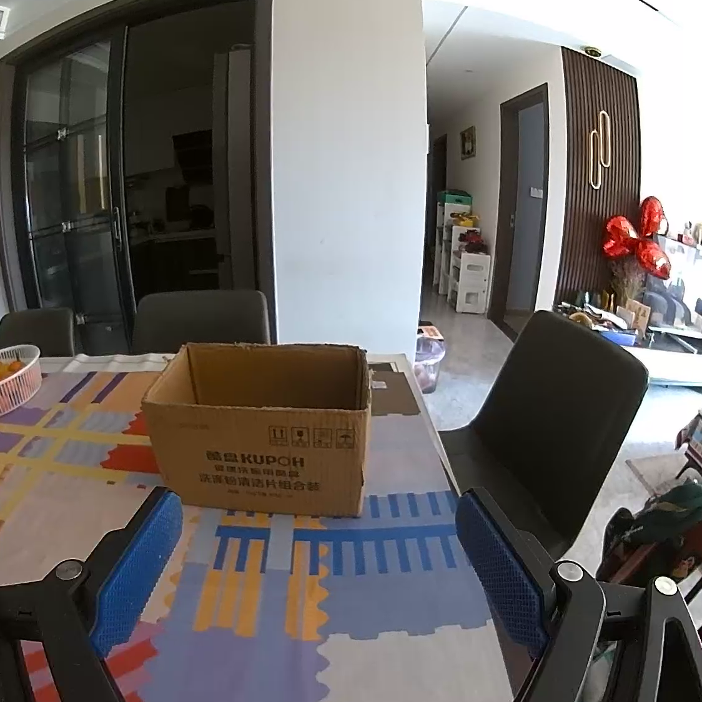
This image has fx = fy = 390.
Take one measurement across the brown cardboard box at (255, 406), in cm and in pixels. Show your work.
Actual span: about 20.4 cm
Edges: (254, 510), (257, 345)
Span in pixels = sqrt((257 - 254)^2 + (510 - 345)^2) = 165 px
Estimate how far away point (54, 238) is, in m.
1.573
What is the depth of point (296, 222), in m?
1.415
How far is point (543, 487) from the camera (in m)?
0.675
